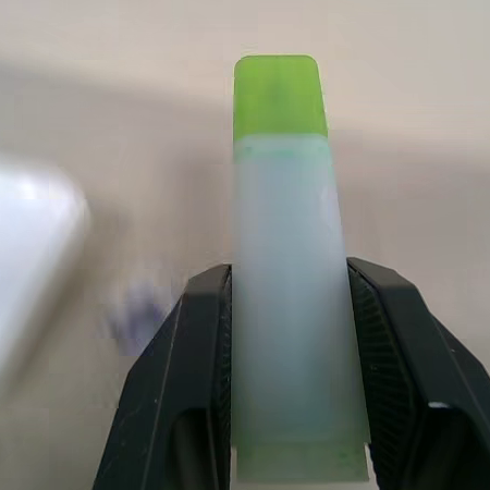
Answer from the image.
For the pale green marker, the width is 2.3 cm.
